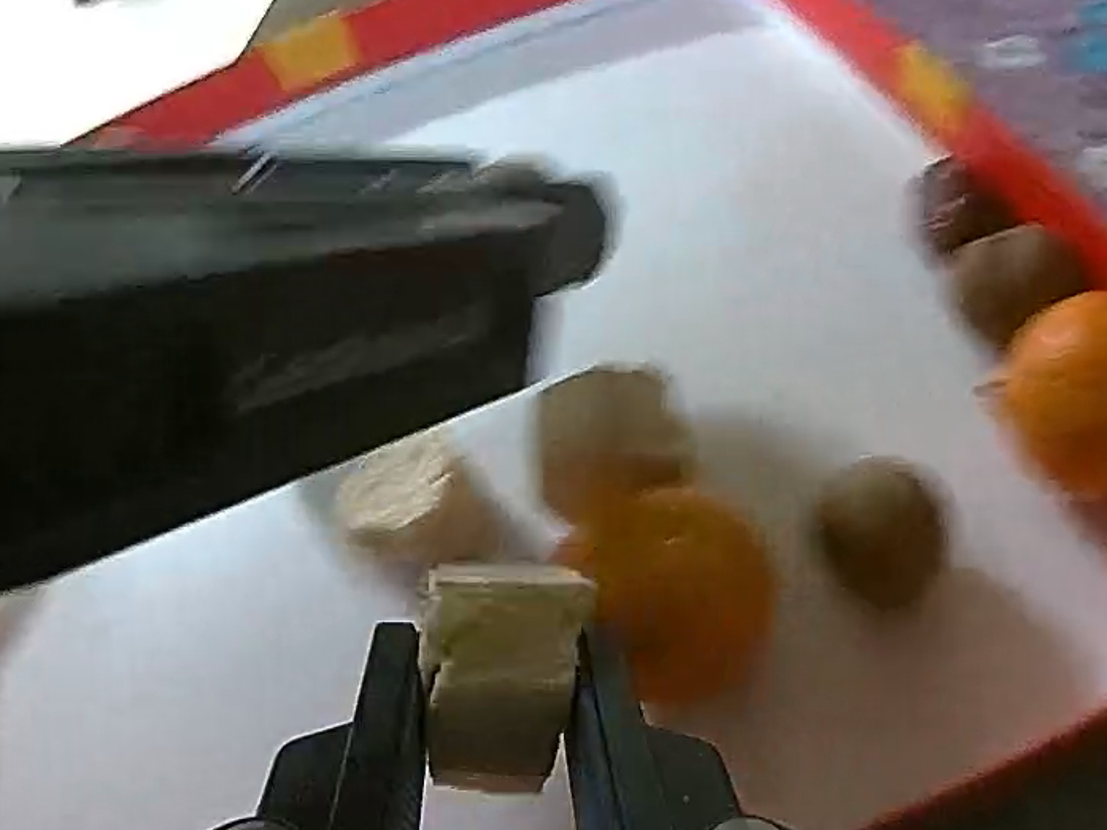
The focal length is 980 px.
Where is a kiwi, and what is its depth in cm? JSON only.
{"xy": [1018, 273], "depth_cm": 15.6}
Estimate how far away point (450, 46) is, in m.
0.29
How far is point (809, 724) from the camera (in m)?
0.14
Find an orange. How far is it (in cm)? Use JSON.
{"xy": [683, 573], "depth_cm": 13.4}
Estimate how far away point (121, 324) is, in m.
0.06
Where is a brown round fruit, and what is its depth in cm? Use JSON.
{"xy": [956, 216], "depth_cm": 17.7}
